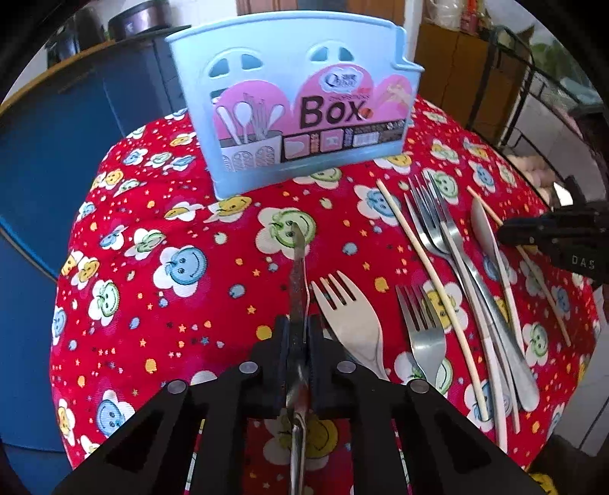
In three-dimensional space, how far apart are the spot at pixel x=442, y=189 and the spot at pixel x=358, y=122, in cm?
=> about 9 cm
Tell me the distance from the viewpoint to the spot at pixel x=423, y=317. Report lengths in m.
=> about 0.12 m
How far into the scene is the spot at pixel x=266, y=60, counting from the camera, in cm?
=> about 10 cm
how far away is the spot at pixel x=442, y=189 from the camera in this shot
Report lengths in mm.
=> about 173 mm
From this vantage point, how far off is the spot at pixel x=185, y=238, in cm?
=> about 15 cm
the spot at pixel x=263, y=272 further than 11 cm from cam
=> yep
